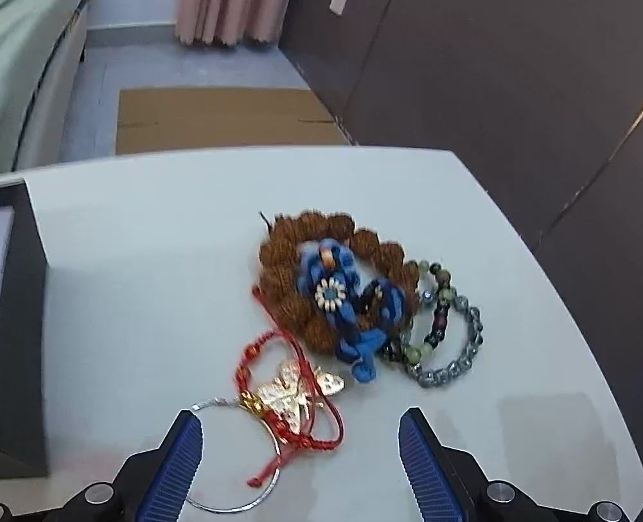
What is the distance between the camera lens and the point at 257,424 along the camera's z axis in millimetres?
164

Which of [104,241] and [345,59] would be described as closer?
[104,241]

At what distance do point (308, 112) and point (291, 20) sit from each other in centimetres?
57.8

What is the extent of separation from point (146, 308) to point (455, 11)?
92.3 cm

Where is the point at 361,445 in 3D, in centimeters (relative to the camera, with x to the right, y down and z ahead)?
(2.0, 8.6, 17.0)

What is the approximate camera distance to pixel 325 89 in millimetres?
1314

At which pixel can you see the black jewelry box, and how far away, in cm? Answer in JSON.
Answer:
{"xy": [26, 329], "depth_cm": 12.8}

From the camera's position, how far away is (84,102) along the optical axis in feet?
3.376

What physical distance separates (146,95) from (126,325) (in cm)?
120.0

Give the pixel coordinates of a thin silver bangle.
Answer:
(228, 483)

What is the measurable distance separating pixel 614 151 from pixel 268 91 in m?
1.116

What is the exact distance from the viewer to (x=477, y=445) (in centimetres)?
18.7

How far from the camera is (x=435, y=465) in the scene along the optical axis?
3.18 inches

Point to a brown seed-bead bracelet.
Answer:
[292,265]

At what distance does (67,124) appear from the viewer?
94.3 cm

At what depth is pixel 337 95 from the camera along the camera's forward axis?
1.249 m

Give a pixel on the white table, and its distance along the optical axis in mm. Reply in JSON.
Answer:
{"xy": [144, 265], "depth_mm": 198}

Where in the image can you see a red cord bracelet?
(292, 393)

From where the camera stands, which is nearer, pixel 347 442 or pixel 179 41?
pixel 347 442

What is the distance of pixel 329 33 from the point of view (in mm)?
1232

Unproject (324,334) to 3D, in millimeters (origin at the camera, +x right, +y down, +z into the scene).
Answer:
(2, 35, 188)

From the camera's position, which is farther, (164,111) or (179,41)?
(179,41)
